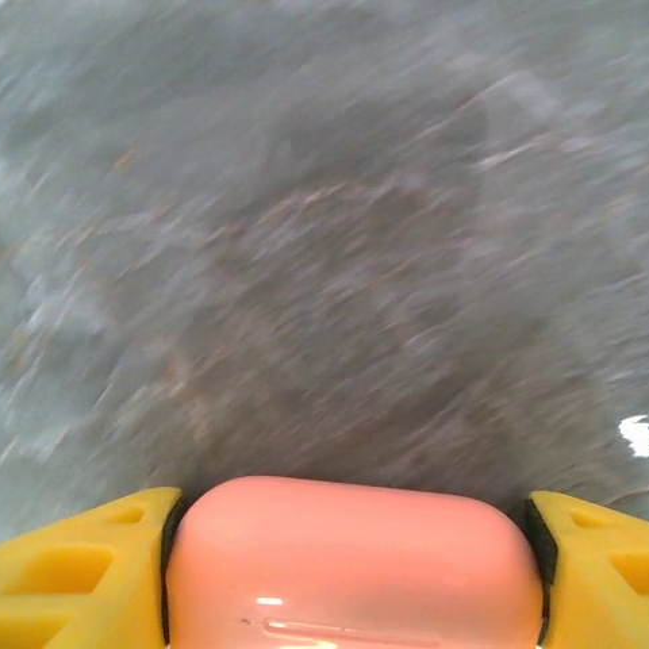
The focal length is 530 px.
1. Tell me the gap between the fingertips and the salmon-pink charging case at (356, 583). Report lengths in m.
It measures 0.019m.
